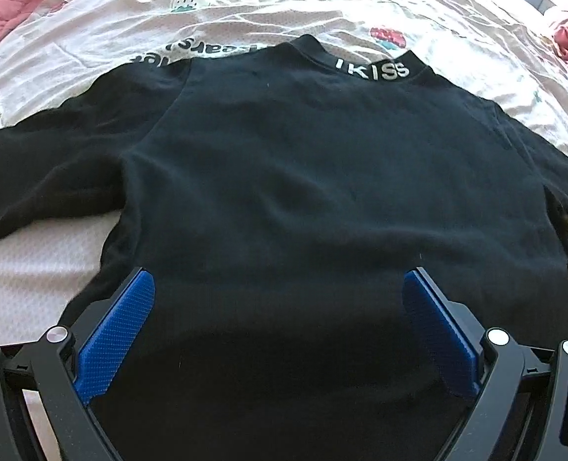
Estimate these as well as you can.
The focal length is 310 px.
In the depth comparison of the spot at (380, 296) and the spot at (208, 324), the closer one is the spot at (208, 324).
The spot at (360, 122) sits 24.8 cm from the camera.
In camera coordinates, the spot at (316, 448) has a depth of 12.5 cm.
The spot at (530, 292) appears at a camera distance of 16.7 cm.
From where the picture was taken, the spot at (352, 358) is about 14.5 cm away.
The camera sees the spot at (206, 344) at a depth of 13.4 cm.
